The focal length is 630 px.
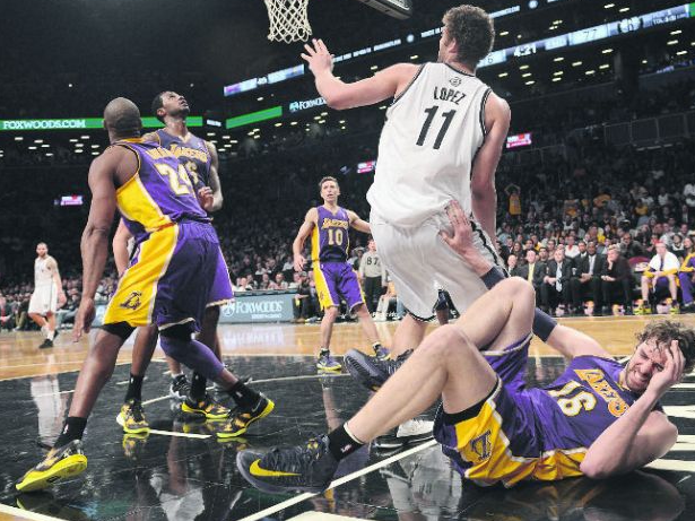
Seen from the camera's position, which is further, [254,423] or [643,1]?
[643,1]

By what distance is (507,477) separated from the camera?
2.39 meters

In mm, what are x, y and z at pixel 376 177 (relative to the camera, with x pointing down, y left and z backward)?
(-419, -149, -3220)

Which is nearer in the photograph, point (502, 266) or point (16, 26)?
point (502, 266)

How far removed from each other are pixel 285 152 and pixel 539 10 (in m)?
13.6

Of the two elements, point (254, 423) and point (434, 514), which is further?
point (254, 423)

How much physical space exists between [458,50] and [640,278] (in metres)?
10.3

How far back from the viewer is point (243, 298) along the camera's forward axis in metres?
16.2

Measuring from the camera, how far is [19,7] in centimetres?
2441

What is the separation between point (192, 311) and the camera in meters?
3.75

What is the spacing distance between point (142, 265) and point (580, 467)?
97.5 inches

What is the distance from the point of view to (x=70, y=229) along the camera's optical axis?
3117cm

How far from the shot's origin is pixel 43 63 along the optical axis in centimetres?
2893

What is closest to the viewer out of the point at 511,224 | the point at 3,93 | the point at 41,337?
the point at 41,337

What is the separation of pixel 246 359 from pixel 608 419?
18.2ft

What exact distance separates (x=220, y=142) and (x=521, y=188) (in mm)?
18248

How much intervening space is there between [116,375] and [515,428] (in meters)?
5.46

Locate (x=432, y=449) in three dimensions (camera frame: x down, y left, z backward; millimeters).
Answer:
(925, -416, -3109)

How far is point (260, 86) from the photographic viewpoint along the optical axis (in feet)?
96.1

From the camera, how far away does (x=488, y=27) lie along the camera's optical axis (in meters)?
3.17

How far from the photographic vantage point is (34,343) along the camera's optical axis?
13.5m

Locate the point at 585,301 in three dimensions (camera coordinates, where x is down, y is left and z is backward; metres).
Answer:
(0.80, -4.72, -12.47)

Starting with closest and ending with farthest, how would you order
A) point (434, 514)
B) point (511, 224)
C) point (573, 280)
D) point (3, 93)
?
point (434, 514) < point (573, 280) < point (511, 224) < point (3, 93)
